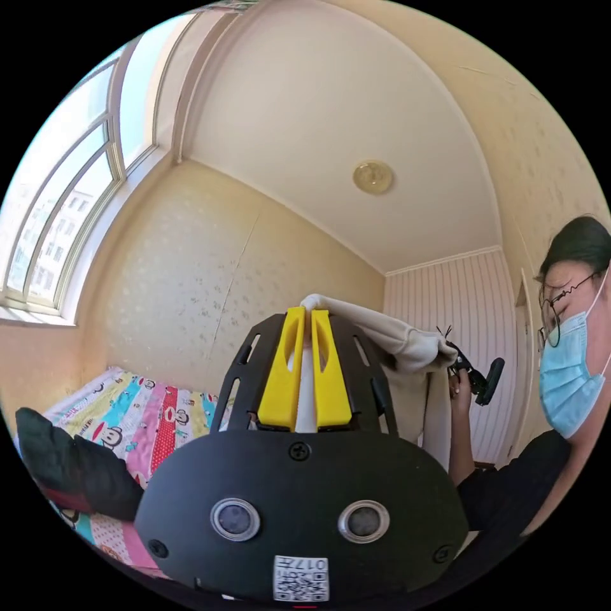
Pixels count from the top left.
Give me the range from the camera to pixel (220, 301).
a: 3.87 m b: 1.80 m
=> b
what is distance of pixel (227, 323) to the camera
a: 1.82 m b: 3.08 m c: 5.23 m d: 1.07 m
=> a
How far away does pixel (167, 361) sit from the point where this was shot?
a: 2.96 m b: 1.44 m c: 12.53 m d: 6.09 m
=> b
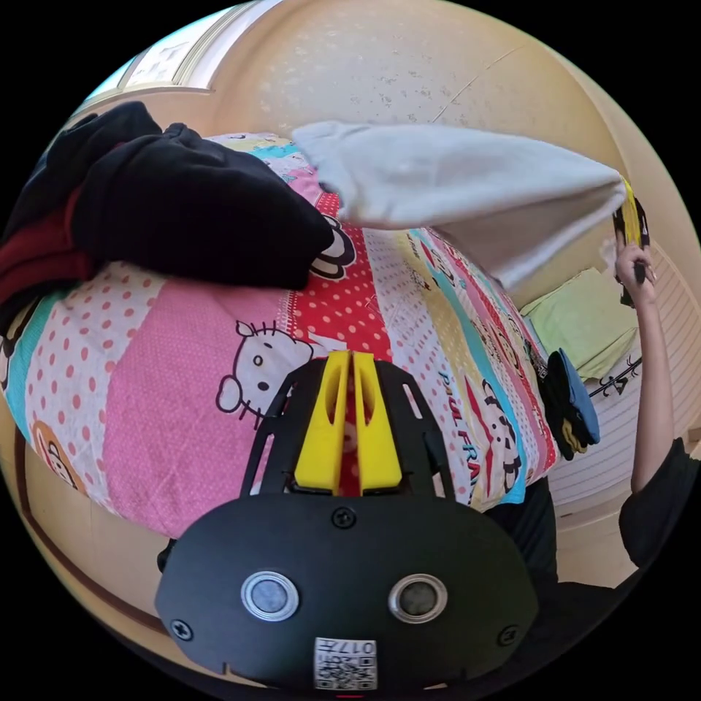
Give me the range from the camera to pixel (213, 196).
a: 0.05 m b: 0.07 m c: 0.11 m d: 0.16 m
=> c
what is distance of pixel (520, 448) to the camera
a: 0.16 m b: 0.08 m c: 0.29 m
=> c
How far away does pixel (519, 475) sit from the point where this was shot?
a: 0.53 m b: 0.13 m c: 0.06 m d: 0.26 m
=> d
